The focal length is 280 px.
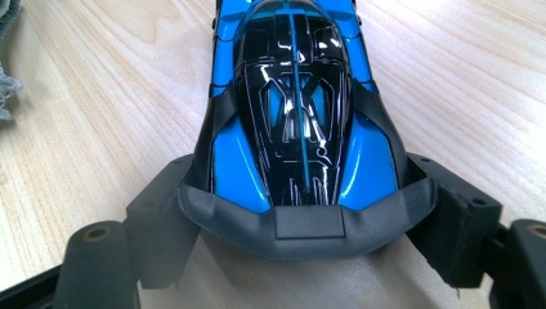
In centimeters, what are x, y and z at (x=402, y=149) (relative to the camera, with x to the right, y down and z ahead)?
(3.6, -0.1, 7.8)

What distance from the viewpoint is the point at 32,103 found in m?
0.133

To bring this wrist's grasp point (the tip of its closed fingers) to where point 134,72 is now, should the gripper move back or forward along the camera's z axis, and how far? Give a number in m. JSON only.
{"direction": "forward", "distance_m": 0.030}

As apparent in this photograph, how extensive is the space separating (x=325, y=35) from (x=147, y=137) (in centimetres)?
8.4

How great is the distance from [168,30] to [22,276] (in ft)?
0.432

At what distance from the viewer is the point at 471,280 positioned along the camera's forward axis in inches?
2.60

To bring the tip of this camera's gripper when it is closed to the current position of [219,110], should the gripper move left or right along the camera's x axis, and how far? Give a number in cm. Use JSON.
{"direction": "left", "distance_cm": 2.5}

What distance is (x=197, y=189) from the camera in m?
0.067

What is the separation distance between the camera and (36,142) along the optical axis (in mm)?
122

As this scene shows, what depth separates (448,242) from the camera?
2.61 inches

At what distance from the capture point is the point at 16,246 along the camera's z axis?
10.0cm

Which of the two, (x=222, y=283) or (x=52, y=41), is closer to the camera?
(x=222, y=283)

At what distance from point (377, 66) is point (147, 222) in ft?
0.424

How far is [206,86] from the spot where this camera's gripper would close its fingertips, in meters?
0.062

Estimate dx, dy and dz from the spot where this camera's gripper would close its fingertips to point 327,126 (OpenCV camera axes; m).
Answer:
(0.007, -0.014, -0.034)

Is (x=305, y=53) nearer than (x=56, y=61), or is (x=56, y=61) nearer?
(x=305, y=53)

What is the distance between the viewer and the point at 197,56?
0.483 feet

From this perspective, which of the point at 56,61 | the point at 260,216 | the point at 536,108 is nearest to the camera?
the point at 260,216

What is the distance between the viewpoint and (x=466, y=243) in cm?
6.3

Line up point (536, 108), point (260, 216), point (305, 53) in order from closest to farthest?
point (260, 216)
point (305, 53)
point (536, 108)

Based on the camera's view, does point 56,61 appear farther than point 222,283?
Yes

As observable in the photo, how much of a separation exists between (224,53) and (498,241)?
9.6cm

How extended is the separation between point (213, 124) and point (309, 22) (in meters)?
0.048

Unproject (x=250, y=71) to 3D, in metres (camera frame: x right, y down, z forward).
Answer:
(-0.007, -0.026, 0.086)

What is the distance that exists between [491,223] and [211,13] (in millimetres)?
166

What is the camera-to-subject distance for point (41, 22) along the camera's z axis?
164 millimetres

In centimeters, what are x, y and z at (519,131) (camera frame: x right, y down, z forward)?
(10.7, -1.0, 12.0)
